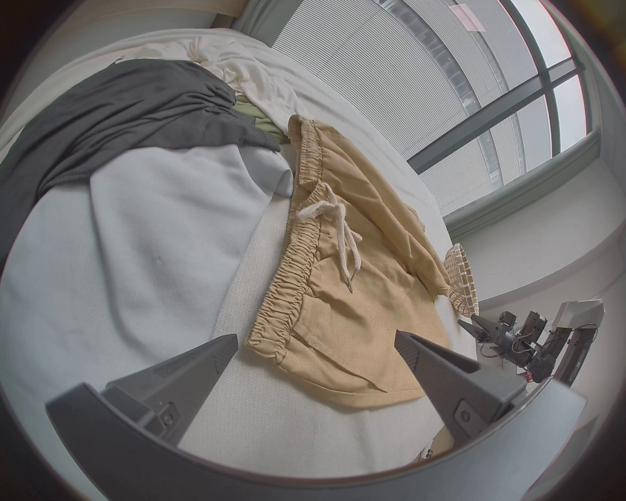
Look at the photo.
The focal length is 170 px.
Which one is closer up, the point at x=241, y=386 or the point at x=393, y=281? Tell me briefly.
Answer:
The point at x=241, y=386 is closer.
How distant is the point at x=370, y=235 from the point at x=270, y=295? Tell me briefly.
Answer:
Somewhere around 0.176m.
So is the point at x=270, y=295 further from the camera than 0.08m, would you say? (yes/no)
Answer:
Yes
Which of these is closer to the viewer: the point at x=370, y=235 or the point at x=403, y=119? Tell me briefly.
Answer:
The point at x=370, y=235 is in front.
